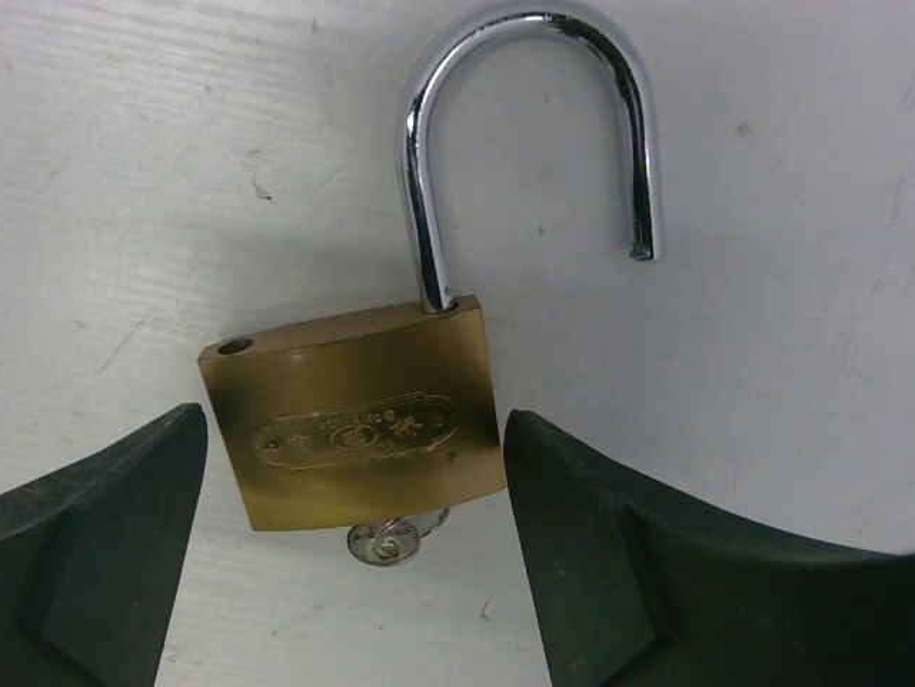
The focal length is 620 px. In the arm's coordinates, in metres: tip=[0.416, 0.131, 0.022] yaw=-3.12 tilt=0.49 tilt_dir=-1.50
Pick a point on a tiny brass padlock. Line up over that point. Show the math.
Tiny brass padlock: pixel (350, 394)
Where the gripper would land: (353, 418)
Gap right in the picture: about 0.000 m
Gap up in the picture: about 0.009 m
Picture right, in the arm's axes = (cos(yaw), sin(yaw)) = (cos(-3.12), sin(-3.12)) = (-1.000, -0.022)
Picture up, in the arm's axes = (-sin(yaw), cos(yaw)) = (0.022, -1.000)
Move = gap right * picture right + gap up * picture up = 0.000 * (-1.000, -0.022) + 0.009 * (0.022, -1.000) = (0.000, -0.009) m
Goal = tip + move = (0.416, 0.131) + (0.000, -0.009) = (0.416, 0.122) m
Length of the move = sqrt(0.000^2 + (-0.009)^2) = 0.009 m
Lined up to begin with (within 0.02 m)? 0.009 < 0.02, so yes
